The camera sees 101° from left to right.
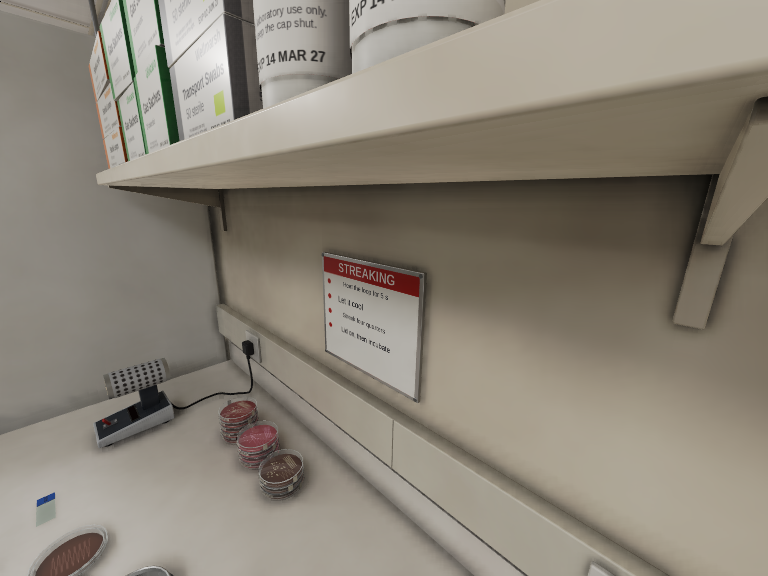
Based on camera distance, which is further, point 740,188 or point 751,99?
point 740,188

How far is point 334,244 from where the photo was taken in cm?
65.8

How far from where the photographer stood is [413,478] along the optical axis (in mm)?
570

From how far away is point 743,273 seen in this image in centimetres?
26.9

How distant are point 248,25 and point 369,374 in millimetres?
551

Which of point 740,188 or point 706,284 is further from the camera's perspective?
point 706,284

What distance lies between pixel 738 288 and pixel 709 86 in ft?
1.027

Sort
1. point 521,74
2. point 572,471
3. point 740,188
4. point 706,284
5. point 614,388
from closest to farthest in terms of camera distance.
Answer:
point 521,74, point 740,188, point 706,284, point 614,388, point 572,471

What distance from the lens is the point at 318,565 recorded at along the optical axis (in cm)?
53.8

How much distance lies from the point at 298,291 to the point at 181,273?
1.836ft

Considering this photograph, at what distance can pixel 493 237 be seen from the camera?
1.366 ft

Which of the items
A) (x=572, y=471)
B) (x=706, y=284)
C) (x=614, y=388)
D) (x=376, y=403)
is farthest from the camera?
(x=376, y=403)

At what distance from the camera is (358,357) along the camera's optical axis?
656mm

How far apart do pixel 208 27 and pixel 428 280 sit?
0.385 meters

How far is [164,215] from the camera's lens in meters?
1.018

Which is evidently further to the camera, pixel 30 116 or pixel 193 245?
pixel 193 245

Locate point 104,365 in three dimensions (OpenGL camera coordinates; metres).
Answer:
(-0.865, -0.240, -0.984)

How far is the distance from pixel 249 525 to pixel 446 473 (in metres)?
0.396

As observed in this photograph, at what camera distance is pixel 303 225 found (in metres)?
0.726

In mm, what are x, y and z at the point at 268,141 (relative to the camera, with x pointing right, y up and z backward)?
(-70, 89, -192)

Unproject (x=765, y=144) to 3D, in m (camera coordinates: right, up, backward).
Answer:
(0.101, 0.038, -0.084)

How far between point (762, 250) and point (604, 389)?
185mm

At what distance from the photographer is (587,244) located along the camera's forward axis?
344 millimetres
